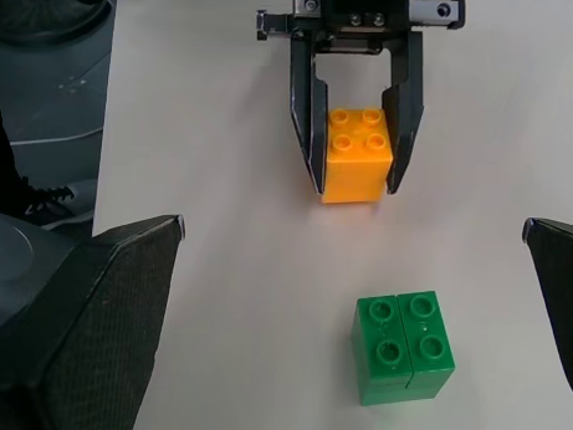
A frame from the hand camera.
The longest measurement of the yellow-orange cube @ column 357, row 150 is around 4.5 centimetres.
In reality, the yellow-orange cube @ column 357, row 150 is 2.9 centimetres wide.
Looking through the camera, the green cube @ column 405, row 344 is about 17.1 centimetres away.
